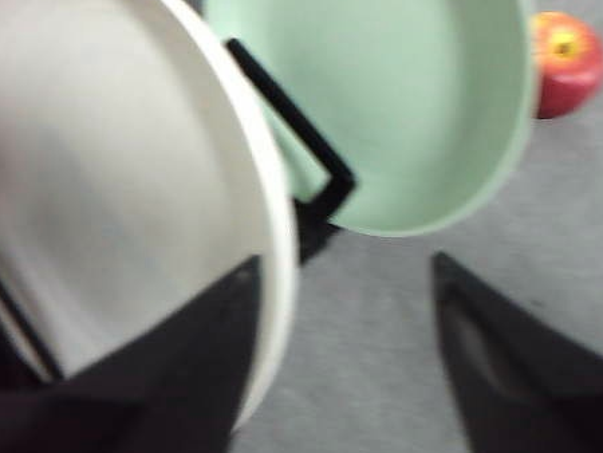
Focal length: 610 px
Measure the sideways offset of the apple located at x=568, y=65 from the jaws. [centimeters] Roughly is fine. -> 15 centimeters to the right.
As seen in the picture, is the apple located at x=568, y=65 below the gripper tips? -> Nope.
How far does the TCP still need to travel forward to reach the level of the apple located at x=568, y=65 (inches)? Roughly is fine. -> 12 inches.
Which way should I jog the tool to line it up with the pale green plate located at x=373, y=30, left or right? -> Right.
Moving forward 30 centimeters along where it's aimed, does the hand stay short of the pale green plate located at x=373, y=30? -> Nope.
